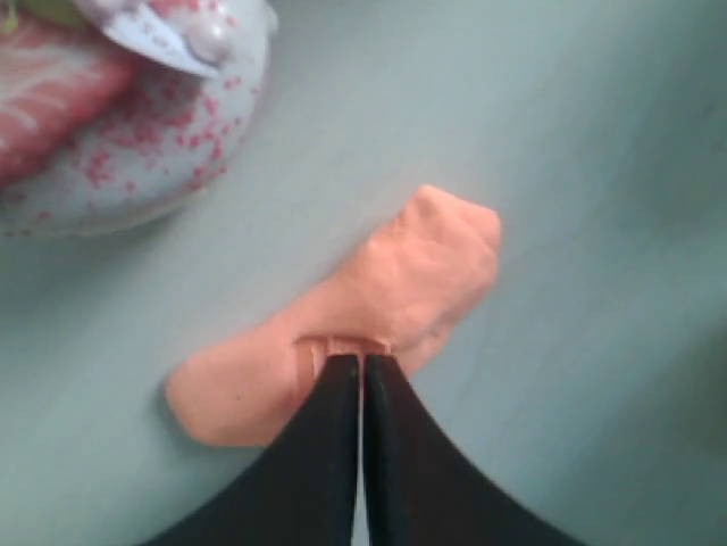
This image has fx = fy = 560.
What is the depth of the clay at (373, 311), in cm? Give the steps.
Physical span ≈ 8.8 cm
Edge pixels: (199, 441), (498, 220)
Apparent span = √((498 − 199)² + (441 − 220)²) = 372 px
Depth = focal length × physical span ÷ apparent span = 560 × 8.8 ÷ 372 = 13.2 cm
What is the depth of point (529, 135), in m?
0.133
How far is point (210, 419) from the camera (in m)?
0.132
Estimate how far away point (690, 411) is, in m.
0.155
